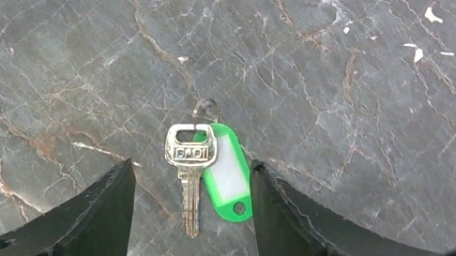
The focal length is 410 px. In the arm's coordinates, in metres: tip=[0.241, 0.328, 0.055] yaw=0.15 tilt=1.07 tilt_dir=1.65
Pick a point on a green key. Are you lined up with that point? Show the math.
Green key: at (226, 174)
Where the gripper would land if lowered straight down: (180, 175)
Gap right in the image ≈ 0.022 m
Gap up in the image ≈ 0.001 m
Image right, in the arm's axes = (cos(yaw), sin(yaw)) = (cos(0.15), sin(0.15)) = (0.989, 0.149)
Image up, in the arm's axes = (-sin(yaw), cos(yaw)) = (-0.149, 0.989)
Move = gap right × image right + gap up × image up = 0.022 × (0.989, 0.149) + 0.001 × (-0.149, 0.989) = (0.022, 0.004) m
New position = tip + move = (0.241, 0.328) + (0.022, 0.004) = (0.263, 0.332) m
Length of the move = √(0.022² + 0.004²) = 0.022 m
Lined up (within 0.02 m)? 0.022 ≥ 0.02, so no
